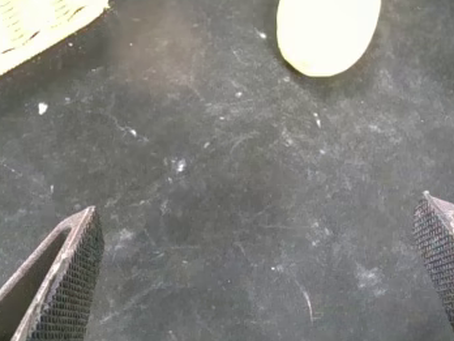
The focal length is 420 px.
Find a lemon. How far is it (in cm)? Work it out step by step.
Position in the image: (328, 29)
Edges: (277, 36), (372, 36)
Apparent span = 372 − 277 = 95 px
True span ≈ 6.5 cm
Distance from the camera = focal length × true span ÷ apparent span = 420 × 6.5 ÷ 95 = 28.7 cm
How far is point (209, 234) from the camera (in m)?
0.256
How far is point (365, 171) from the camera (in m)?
0.286
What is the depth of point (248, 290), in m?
0.251
